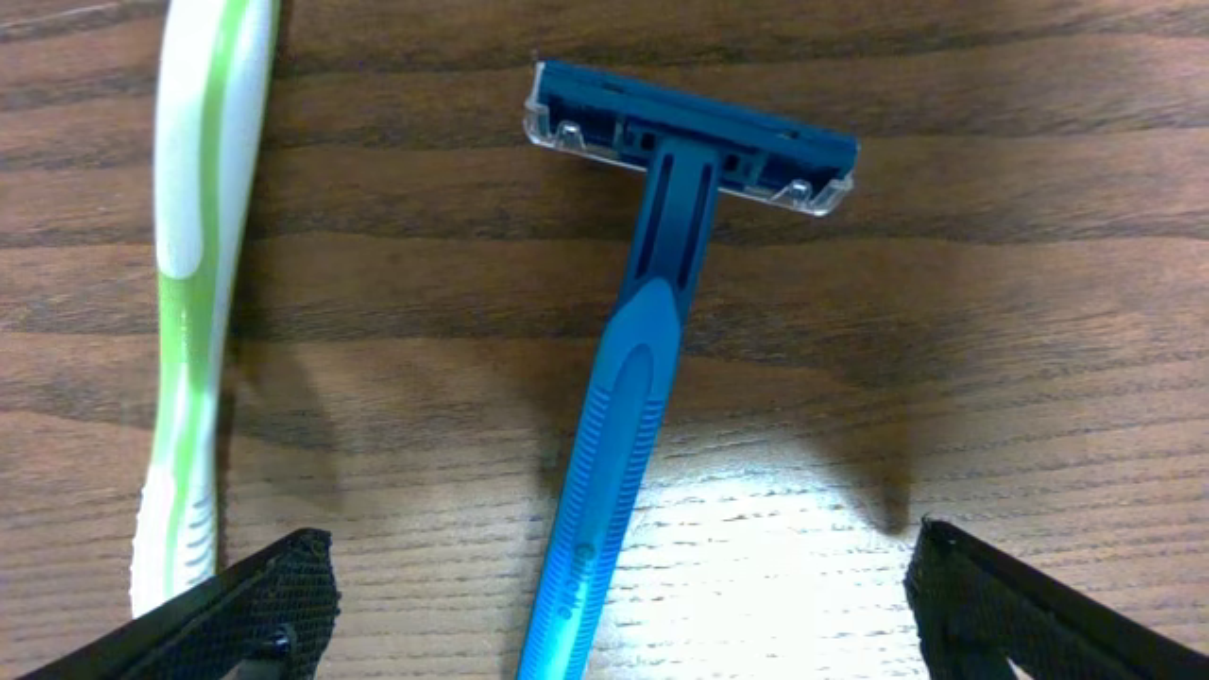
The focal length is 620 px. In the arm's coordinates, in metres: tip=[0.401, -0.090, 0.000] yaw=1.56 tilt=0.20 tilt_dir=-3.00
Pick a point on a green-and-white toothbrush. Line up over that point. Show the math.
Green-and-white toothbrush: pixel (199, 284)
Where the gripper would land: (603, 558)
Offset right in the image ~ -0.057 m
Offset up in the image ~ 0.041 m
Image right, in the arm's axes = (cos(yaw), sin(yaw)) = (cos(1.56), sin(1.56)) = (0.011, 1.000)
Image up, in the arm's axes = (-sin(yaw), cos(yaw)) = (-1.000, 0.011)
Move = offset right * image right + offset up * image up = -0.057 * (0.011, 1.000) + 0.041 * (-1.000, 0.011) = (-0.042, -0.057) m
Goal = tip + move = (0.401, -0.090) + (-0.042, -0.057) = (0.359, -0.147) m
Distance to move = sqrt((-0.042)**2 + (-0.057)**2) = 0.071 m
Lined up already (within 0.02 m)? 0.071 >= 0.02, so no
